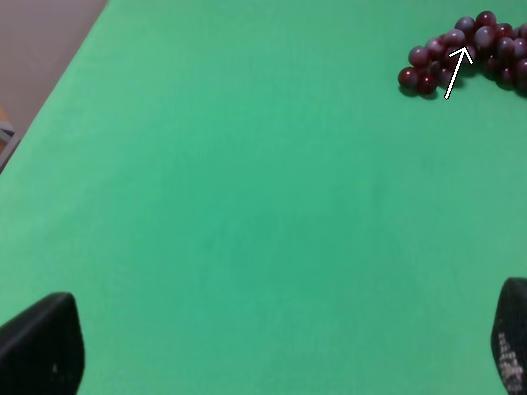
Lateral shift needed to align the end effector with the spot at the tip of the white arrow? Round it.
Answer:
Right by 18 cm.
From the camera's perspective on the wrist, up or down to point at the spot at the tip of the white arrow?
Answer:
Up.
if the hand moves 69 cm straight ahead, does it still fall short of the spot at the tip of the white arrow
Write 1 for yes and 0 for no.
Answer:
0
